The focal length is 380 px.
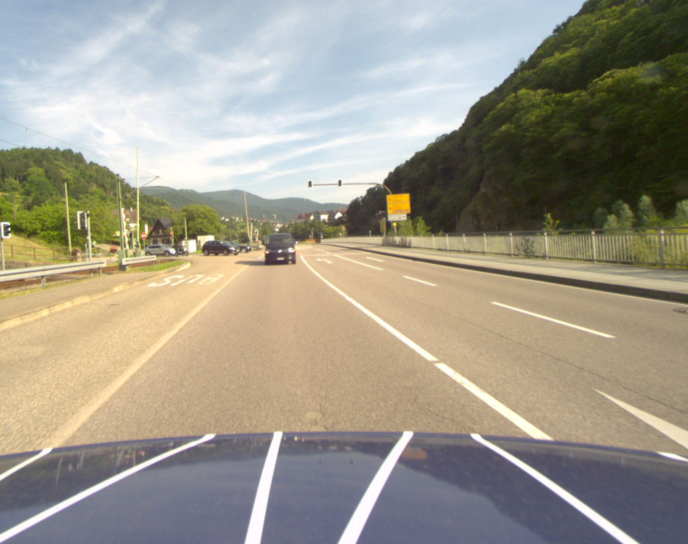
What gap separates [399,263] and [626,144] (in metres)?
87.3

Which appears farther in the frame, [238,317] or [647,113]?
[647,113]

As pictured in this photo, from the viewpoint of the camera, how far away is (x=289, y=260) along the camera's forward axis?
959 inches

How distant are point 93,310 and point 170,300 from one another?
2.03 m

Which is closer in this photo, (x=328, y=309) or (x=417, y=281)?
(x=328, y=309)

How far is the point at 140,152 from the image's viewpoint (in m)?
36.3

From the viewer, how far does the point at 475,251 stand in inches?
926

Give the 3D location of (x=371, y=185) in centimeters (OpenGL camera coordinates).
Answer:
(236, 870, -3910)

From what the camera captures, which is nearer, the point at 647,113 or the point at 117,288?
the point at 117,288

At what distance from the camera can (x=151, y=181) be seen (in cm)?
2992

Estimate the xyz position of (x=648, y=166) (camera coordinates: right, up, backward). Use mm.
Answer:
(59628, 21713, -87674)

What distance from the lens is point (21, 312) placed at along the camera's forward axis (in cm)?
792

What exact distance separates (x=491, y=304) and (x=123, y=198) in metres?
30.8

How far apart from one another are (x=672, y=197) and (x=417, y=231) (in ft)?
214

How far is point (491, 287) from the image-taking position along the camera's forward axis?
13060 millimetres

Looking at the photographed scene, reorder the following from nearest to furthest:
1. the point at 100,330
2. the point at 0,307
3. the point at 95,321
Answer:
1. the point at 100,330
2. the point at 95,321
3. the point at 0,307

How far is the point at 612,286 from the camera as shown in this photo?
11316 mm

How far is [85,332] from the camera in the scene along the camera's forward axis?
22.3 ft

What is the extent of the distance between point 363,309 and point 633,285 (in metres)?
7.19

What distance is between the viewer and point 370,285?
13452 mm

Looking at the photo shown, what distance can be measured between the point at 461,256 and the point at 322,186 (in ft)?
62.0

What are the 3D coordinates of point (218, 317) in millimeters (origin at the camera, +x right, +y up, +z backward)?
(-2826, -1000, -8264)

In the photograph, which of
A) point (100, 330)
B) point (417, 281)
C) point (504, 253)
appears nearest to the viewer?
point (100, 330)
